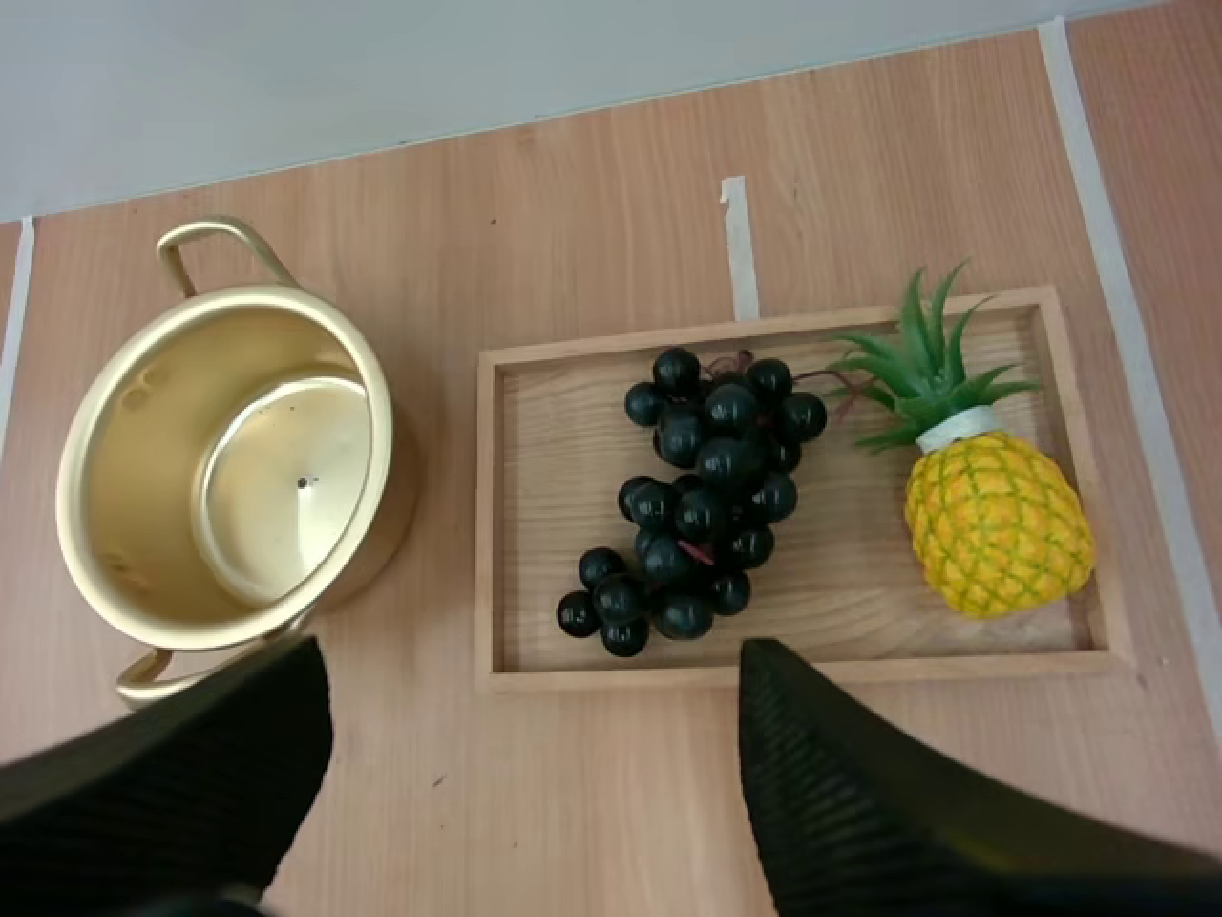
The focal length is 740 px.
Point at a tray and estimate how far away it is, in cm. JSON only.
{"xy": [842, 593], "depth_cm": 31.6}
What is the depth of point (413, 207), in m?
0.420
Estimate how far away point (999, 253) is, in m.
0.345
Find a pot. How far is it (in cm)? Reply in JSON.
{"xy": [235, 491], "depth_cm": 38.9}
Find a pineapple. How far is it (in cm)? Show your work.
Location: (1003, 543)
Edges: (900, 322), (1041, 602)
Span in the image = √((1041 - 900)² + (602 - 322)²) = 313 px
Actual span ≈ 11.4 cm
Distance = focal length × actual span / span in the image = 740 × 11.4 / 313 = 27.0 cm
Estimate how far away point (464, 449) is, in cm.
37.7
